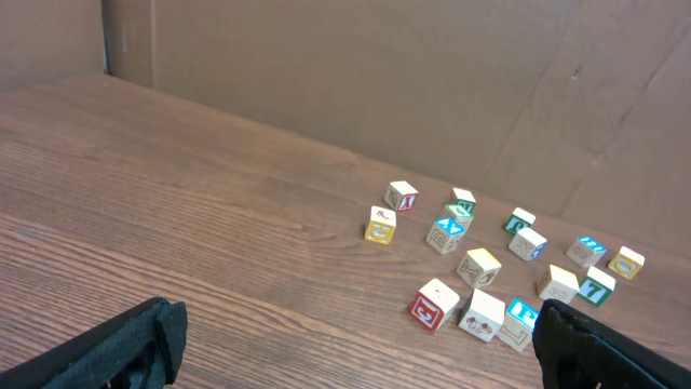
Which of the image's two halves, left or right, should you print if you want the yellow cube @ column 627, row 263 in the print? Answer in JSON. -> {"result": "right"}
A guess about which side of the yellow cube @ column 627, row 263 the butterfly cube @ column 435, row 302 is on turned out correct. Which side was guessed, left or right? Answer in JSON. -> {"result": "left"}
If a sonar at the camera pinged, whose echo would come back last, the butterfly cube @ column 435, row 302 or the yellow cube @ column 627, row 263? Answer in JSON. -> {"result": "the yellow cube"}
